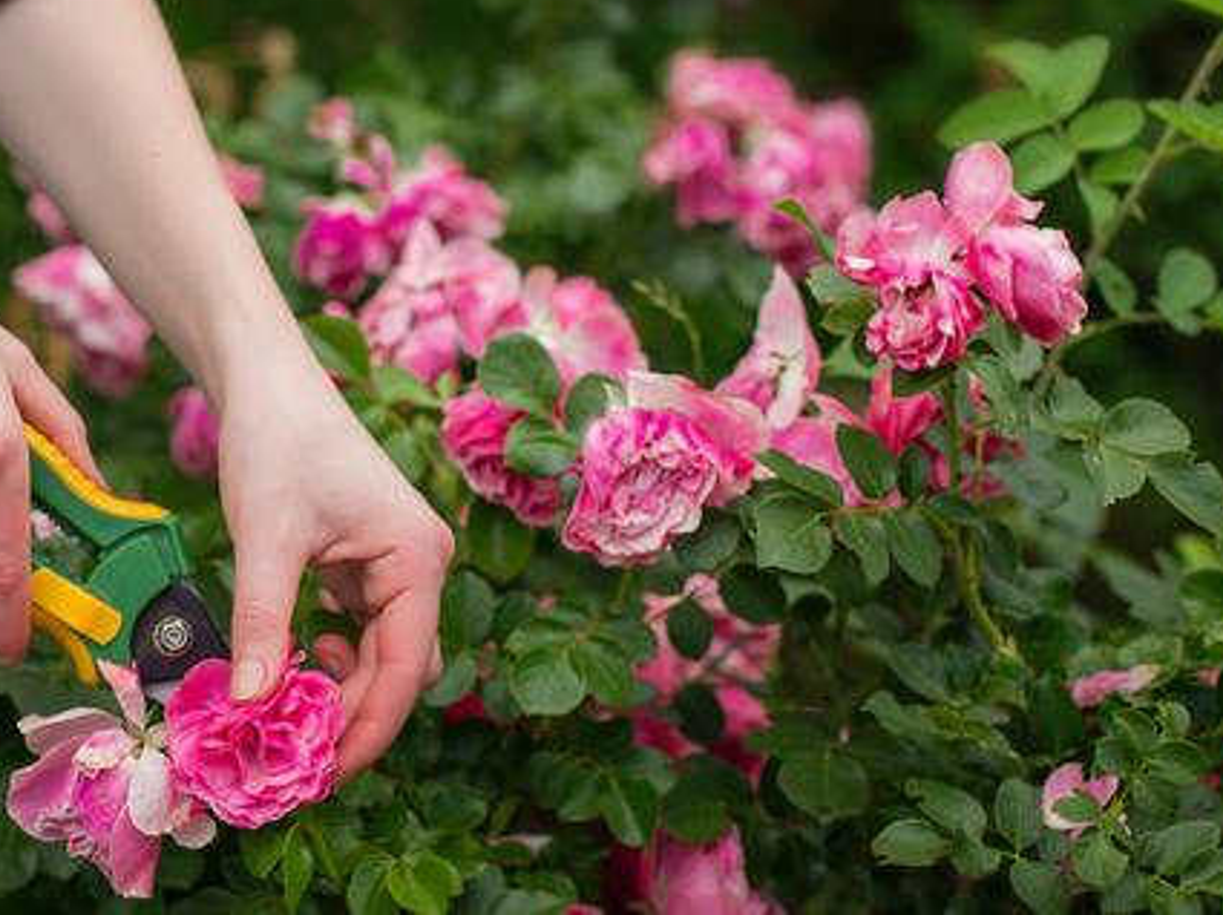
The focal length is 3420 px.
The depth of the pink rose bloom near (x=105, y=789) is 133 cm.
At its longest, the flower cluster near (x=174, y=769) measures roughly 13 cm.
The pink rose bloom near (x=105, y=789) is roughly 7 cm across.
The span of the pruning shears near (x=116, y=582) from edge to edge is 6 cm.
